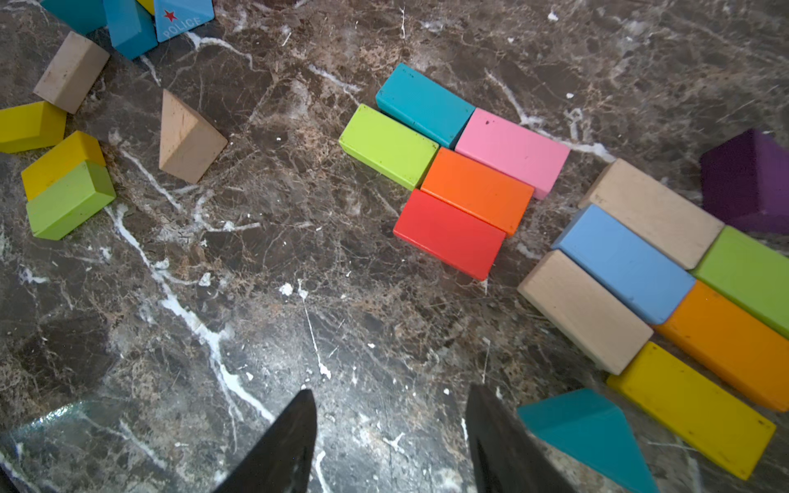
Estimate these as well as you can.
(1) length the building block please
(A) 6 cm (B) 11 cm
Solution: A
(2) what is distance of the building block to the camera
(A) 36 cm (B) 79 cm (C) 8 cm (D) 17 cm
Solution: D
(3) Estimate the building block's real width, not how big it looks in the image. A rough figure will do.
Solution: 3 cm
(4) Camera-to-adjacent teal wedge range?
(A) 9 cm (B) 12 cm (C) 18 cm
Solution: B
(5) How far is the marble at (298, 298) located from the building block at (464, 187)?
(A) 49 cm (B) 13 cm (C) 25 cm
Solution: B
